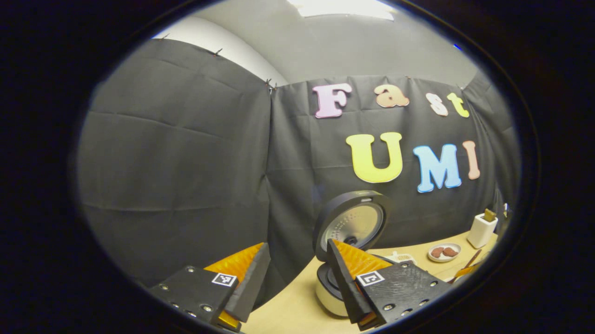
Taking depth into account, what's the distance between point (277,247) and point (319,85)? 57.9 in
What is the depth value of point (226,229)? 24.3 in
Point (277,247) is how far from the camera? 35.5 in
what is the distance from camera to point (274,246) minus the distance to point (403,132) 5.4 in
camera to point (355,128) longer than camera to point (412,171)? Yes or no? yes
How far back from the lens is point (319,85)? 41.7 in
